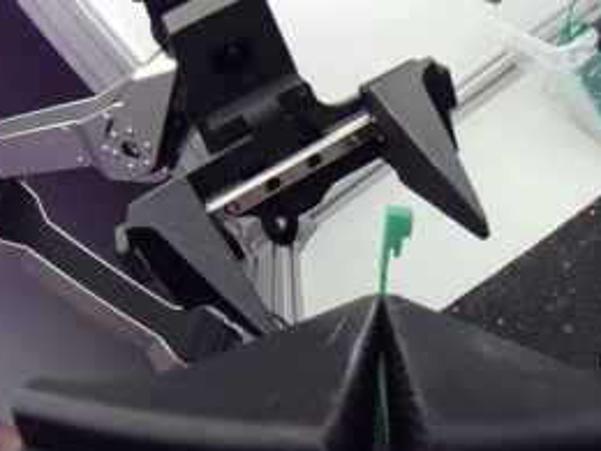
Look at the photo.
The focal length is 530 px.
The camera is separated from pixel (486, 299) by 48.6 cm.
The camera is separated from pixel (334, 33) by 75.2 cm.
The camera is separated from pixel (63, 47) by 71.6 cm.
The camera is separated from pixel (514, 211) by 55.9 cm.
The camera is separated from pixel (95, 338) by 165.0 cm.
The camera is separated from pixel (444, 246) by 60.7 cm.
